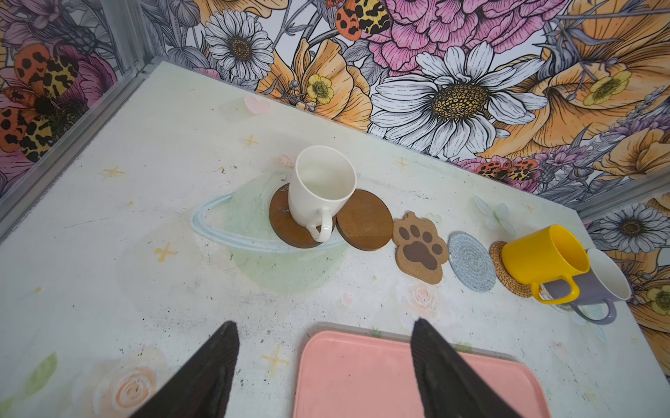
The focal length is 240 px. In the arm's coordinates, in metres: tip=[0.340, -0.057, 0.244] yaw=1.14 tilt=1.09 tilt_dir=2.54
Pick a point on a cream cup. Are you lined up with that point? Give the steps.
Cream cup: pixel (321, 187)
Spot straight below the gripper: (263, 361)
Offset right in the picture ≈ 0.053 m
Offset up in the picture ≈ 0.208 m
Picture right, in the arm's axes = (cos(yaw), sin(yaw)) = (cos(1.14), sin(1.14)) = (0.418, 0.909)
Picture up, in the arm's axes = (-sin(yaw), cos(yaw)) = (-0.909, 0.418)
Move = offset right × picture right + offset up × picture up = 0.053 × (0.418, 0.909) + 0.208 × (-0.909, 0.418) = (-0.167, 0.135) m
Target = tip + move = (0.340, -0.057) + (-0.167, 0.135) = (0.173, 0.078) m
Length of the move = √((-0.167)² + 0.135²) = 0.215 m
Lined up (within 0.02 m)? 0.215 ≥ 0.02, so no
